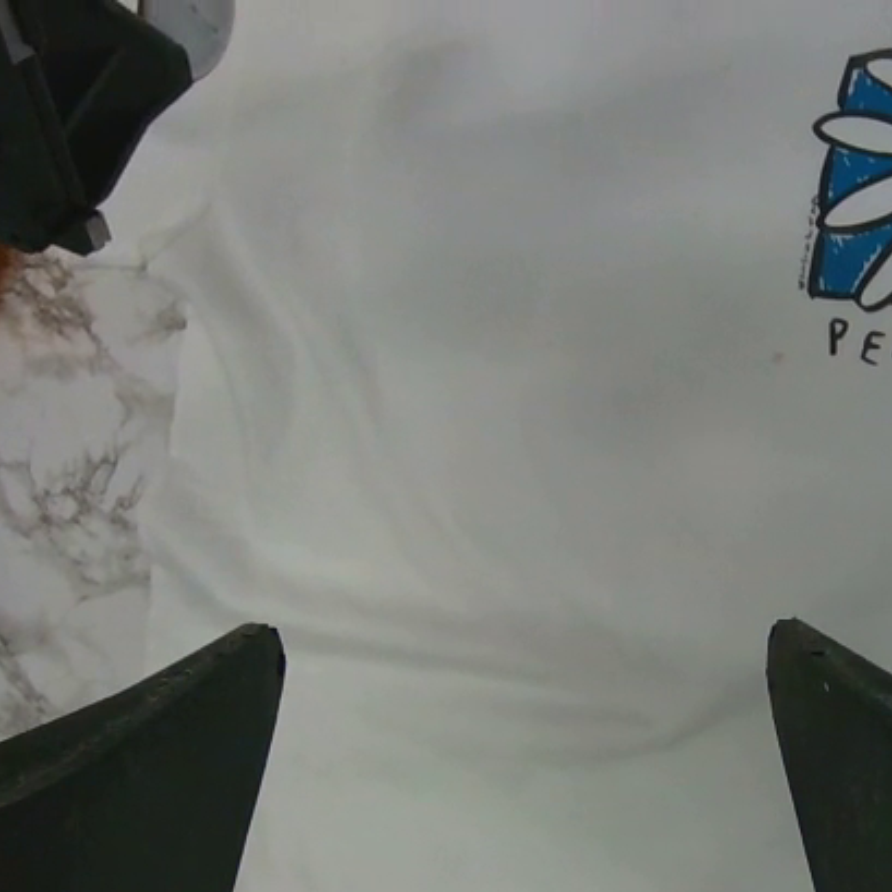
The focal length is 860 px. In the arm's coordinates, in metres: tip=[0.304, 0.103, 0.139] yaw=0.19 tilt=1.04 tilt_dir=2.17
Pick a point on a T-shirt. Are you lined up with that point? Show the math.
T-shirt: pixel (633, 332)
Where the gripper would land if it went straight down: (769, 606)
Gap right in the image ≈ -0.042 m
Gap up in the image ≈ 0.088 m
Image right, in the arm's axes = (cos(yaw), sin(yaw)) = (cos(0.19), sin(0.19)) = (0.982, 0.189)
Image up, in the arm's axes = (-sin(yaw), cos(yaw)) = (-0.189, 0.982)
Move = gap right × image right + gap up × image up = -0.042 × (0.982, 0.189) + 0.088 × (-0.189, 0.982) = (-0.058, 0.078) m
New position = tip + move = (0.304, 0.103) + (-0.058, 0.078) = (0.246, 0.181) m
Length of the move = √((-0.058)² + 0.078²) = 0.097 m
Lined up (within 0.02 m)? 0.097 ≥ 0.02, so no
